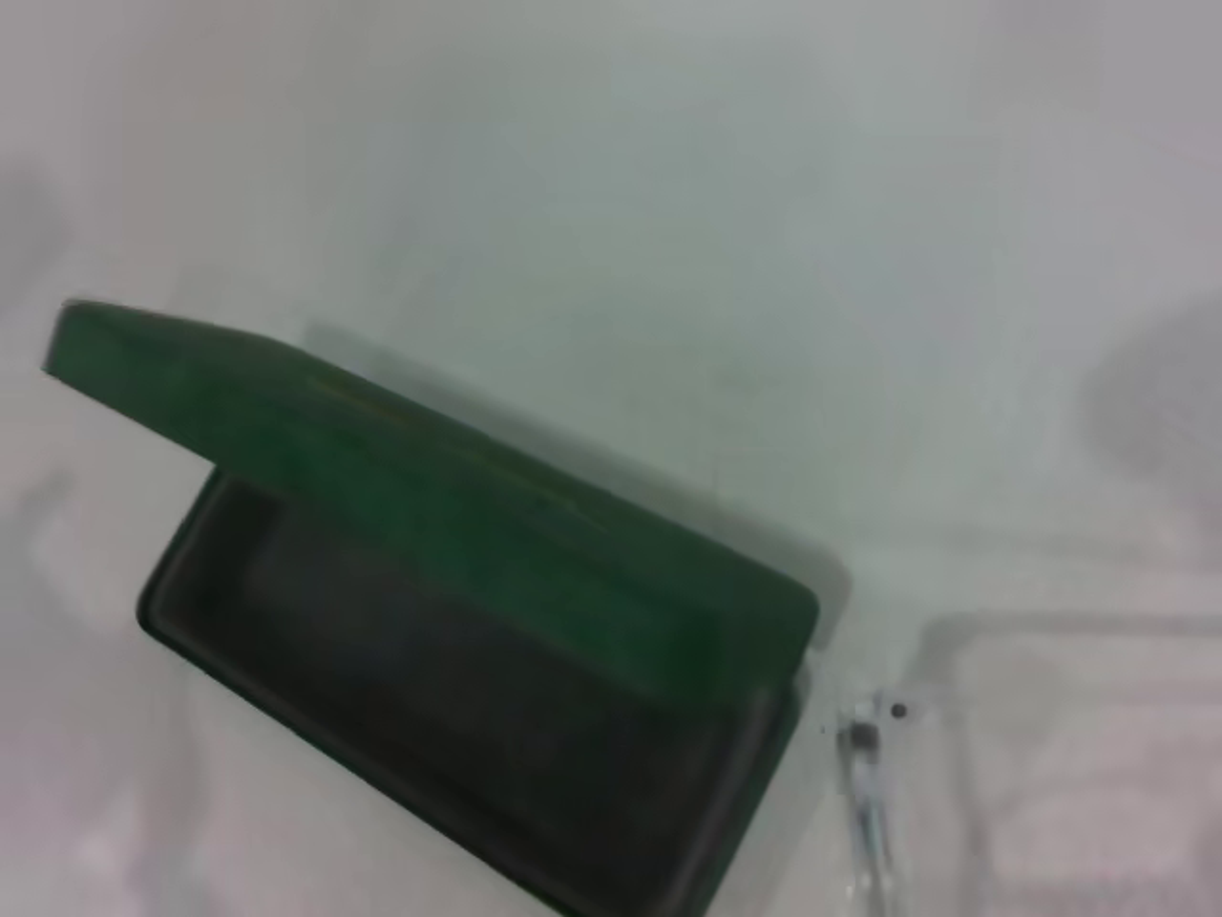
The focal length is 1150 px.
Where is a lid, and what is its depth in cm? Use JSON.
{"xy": [642, 600], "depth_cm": 18.6}
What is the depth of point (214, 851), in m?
0.276
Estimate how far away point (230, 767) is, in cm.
28.2
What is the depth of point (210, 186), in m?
0.345
